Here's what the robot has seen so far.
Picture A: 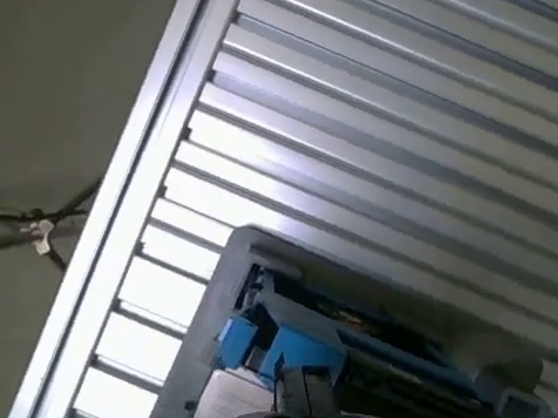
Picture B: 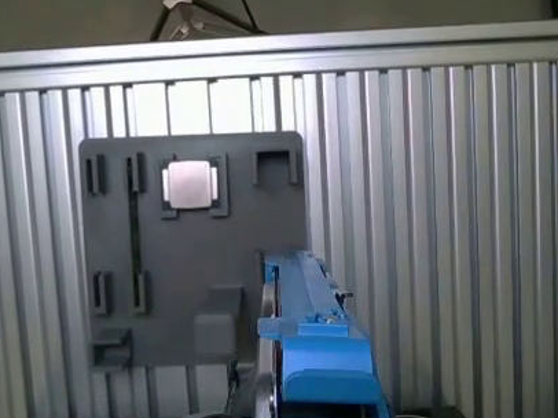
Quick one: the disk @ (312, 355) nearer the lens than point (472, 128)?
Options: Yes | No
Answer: Yes
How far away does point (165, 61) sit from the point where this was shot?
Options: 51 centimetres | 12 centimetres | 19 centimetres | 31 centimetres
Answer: 51 centimetres
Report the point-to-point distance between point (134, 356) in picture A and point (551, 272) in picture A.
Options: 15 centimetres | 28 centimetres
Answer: 28 centimetres
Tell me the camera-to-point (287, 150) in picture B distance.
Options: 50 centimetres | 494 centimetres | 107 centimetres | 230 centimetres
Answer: 50 centimetres
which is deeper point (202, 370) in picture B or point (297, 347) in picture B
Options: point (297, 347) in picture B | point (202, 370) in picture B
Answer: point (202, 370) in picture B
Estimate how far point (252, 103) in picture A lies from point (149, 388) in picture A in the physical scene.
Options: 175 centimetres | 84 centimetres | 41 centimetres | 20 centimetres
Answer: 20 centimetres
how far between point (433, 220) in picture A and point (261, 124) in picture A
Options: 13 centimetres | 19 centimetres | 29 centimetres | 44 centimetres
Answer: 13 centimetres
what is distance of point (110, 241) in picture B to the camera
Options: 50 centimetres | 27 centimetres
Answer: 50 centimetres
